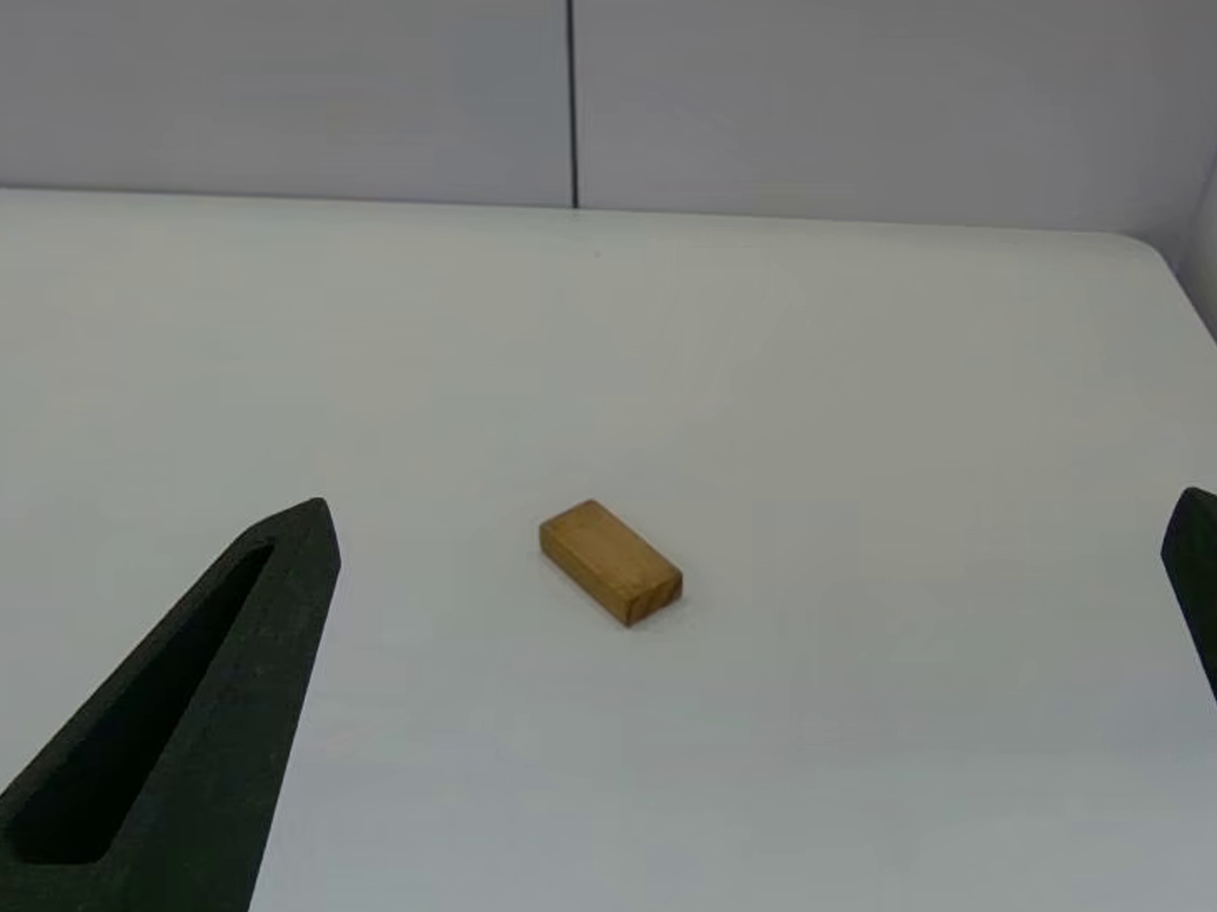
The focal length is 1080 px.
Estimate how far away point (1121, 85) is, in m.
0.645
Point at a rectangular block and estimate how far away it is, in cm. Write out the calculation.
Pixel: (610, 563)
Endpoints: (556, 516), (663, 608)
Size in the image = sqrt((663 - 556)^2 + (608 - 516)^2) = 141 px
True size: about 5.9 cm
Depth = focal length * true size / size in the image = 1080 * 5.9 / 141 = 45.2 cm
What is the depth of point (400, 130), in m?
0.690
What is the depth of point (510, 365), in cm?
57.4
